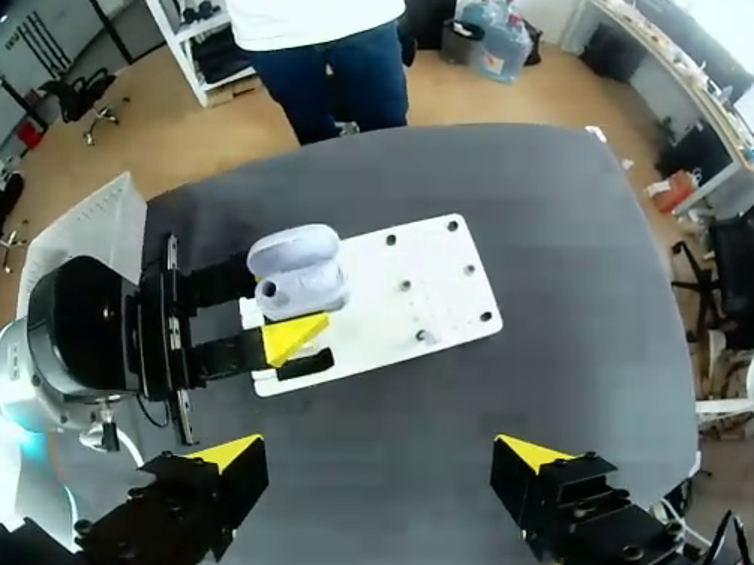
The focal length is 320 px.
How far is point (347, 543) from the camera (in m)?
0.316
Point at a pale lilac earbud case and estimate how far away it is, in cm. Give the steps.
Position in the image: (294, 269)
Opposite edges: (292, 228), (306, 313)
Size in the image = √((306 - 292)² + (313 - 228)²) = 86 px
Physical size ≈ 4.3 cm
Distance = focal length × physical size / size in the image = 320 × 4.3 / 86 = 16.0 cm
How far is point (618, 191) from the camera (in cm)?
41.9
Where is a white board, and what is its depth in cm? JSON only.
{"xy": [423, 303], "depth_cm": 36.2}
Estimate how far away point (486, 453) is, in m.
0.340
